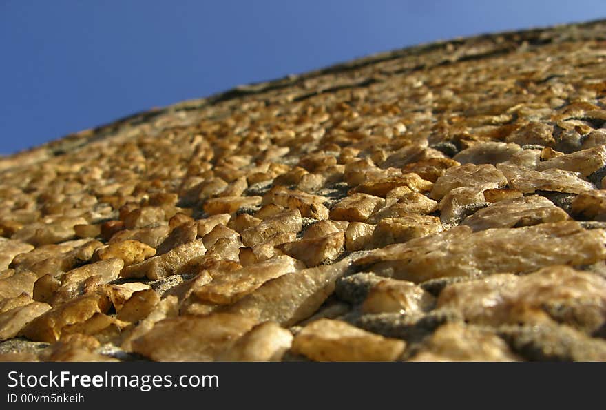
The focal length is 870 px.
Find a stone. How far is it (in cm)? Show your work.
Position in the image: (290, 295)
Edge pixels: (226, 311), (350, 263)
Size in pixels = √((350 − 226)² + (311 − 263)²) = 133 px
Physical size ≈ 3.8 cm
Depth = focal length × physical size / size in pixels = 870 × 3.8 / 133 = 24.9 cm
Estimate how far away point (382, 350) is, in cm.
21.1
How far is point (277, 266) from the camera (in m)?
0.266
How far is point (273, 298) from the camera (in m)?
0.247
